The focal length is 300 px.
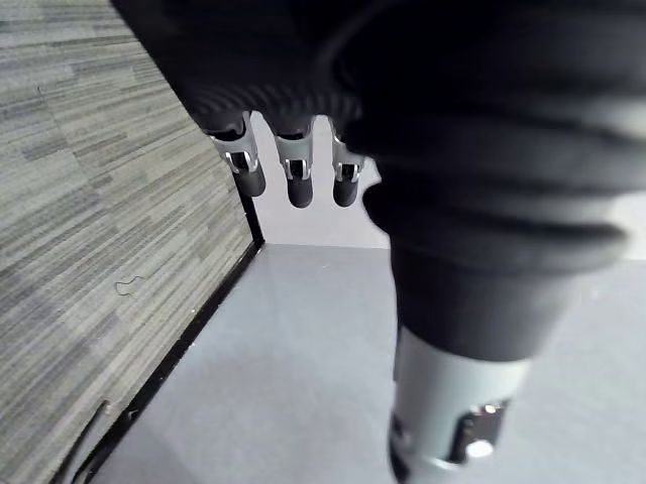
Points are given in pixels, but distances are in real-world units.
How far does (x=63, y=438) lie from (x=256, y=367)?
406 mm

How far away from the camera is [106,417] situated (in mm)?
695

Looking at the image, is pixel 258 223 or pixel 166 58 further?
pixel 258 223

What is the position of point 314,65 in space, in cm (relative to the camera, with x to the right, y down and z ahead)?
(-0.3, -3.5, 5.7)

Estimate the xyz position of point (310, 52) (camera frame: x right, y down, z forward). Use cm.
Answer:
(-0.4, -3.6, 5.5)

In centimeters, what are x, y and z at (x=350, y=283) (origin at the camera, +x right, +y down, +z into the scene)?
(6.3, 10.8, 104.8)

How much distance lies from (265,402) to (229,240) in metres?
0.650

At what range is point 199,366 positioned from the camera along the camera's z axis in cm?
83.7

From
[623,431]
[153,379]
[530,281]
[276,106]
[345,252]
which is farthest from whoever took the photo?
[345,252]

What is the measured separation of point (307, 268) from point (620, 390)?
91.1 cm

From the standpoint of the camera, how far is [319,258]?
118.3 centimetres

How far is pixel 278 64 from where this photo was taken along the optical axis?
2.41 inches

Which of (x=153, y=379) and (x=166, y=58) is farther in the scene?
(x=153, y=379)

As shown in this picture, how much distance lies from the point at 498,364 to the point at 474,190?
0.051 metres

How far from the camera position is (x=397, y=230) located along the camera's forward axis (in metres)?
0.063

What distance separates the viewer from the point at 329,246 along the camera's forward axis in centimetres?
125.7

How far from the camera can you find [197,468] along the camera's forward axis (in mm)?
633

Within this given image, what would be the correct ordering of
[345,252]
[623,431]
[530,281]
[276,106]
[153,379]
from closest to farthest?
[530,281] → [276,106] → [623,431] → [153,379] → [345,252]

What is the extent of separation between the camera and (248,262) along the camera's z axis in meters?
1.218

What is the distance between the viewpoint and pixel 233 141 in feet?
0.454

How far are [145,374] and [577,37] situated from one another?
991 mm

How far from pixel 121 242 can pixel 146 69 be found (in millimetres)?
463

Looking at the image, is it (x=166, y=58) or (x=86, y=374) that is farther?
(x=86, y=374)
